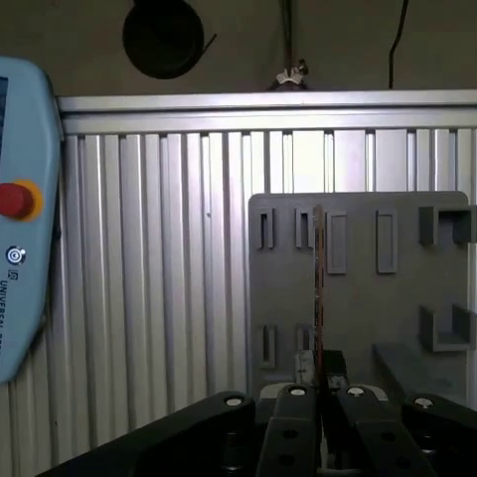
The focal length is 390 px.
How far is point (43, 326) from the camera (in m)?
0.380
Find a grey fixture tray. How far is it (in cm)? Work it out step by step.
Pixel: (396, 280)
Opposite edges: (250, 296), (465, 296)
Span in pixels = 465 − 250 = 215 px
True span ≈ 20.4 cm
Depth = focal length × true span ÷ span in pixels = 390 × 20.4 ÷ 215 = 37.0 cm
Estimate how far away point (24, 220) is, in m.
0.345
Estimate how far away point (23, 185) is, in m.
0.343
